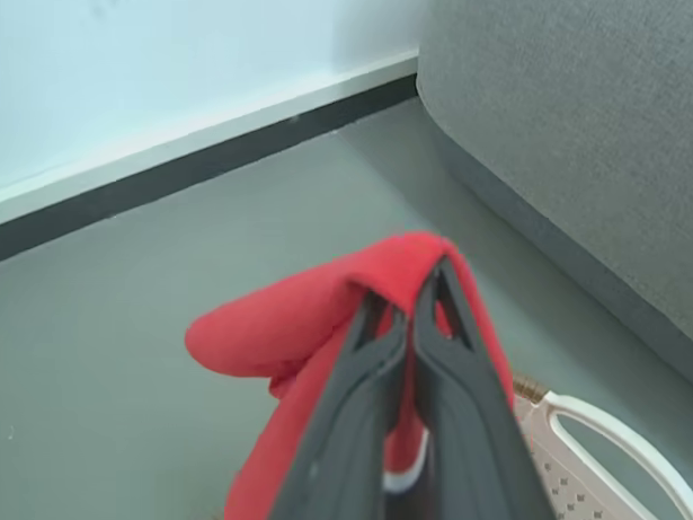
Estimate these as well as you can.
the spot at pixel column 35, row 86 depth: 460 millimeters.
more remote of the spot at pixel column 156, row 203 and the spot at pixel column 513, row 26: The spot at pixel column 156, row 203.
more distant of the spot at pixel column 651, row 389 / the spot at pixel column 321, row 124: The spot at pixel column 321, row 124.
the spot at pixel column 530, row 209 z-depth: 456 millimeters.
the spot at pixel column 23, row 518 z-depth: 400 millimeters.
direct distance the spot at pixel column 35, row 86–the spot at pixel column 651, row 389: 594 millimeters.
